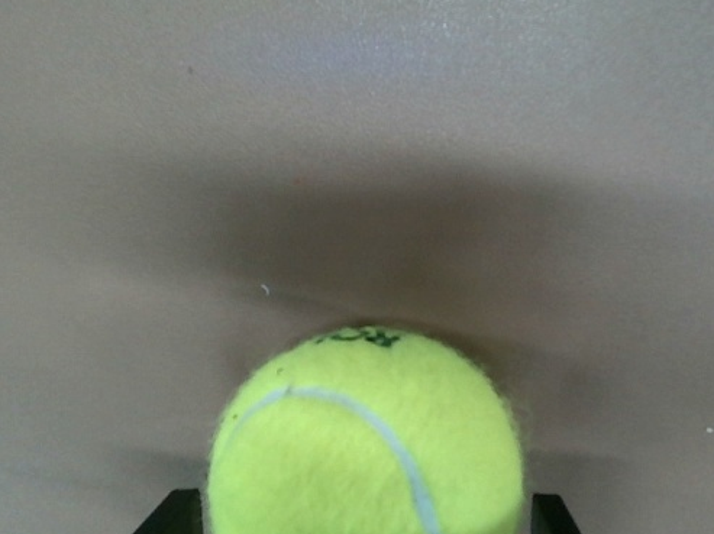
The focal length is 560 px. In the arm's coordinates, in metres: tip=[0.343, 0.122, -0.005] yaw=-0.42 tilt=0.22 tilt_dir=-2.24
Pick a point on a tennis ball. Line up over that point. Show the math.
Tennis ball: pixel (365, 492)
Going straight down, the gripper lands at: (373, 500)
Offset right in the image ≈ 0.005 m
Offset up in the image ≈ 0.042 m
Image right, in the arm's axes = (cos(yaw), sin(yaw)) = (cos(-0.42), sin(-0.42)) = (0.913, -0.408)
Image up, in the arm's axes = (-sin(yaw), cos(yaw)) = (0.408, 0.913)
Move = offset right × image right + offset up × image up = 0.005 × (0.913, -0.408) + 0.042 × (0.408, 0.913) = (0.022, 0.036) m
Target = tip + move = (0.343, 0.122) + (0.022, 0.036) = (0.365, 0.158) m
Distance to move = √(0.022² + 0.036²) = 0.042 m
Lined up to begin with (within 0.02 m)? 0.042 ≥ 0.02, so no
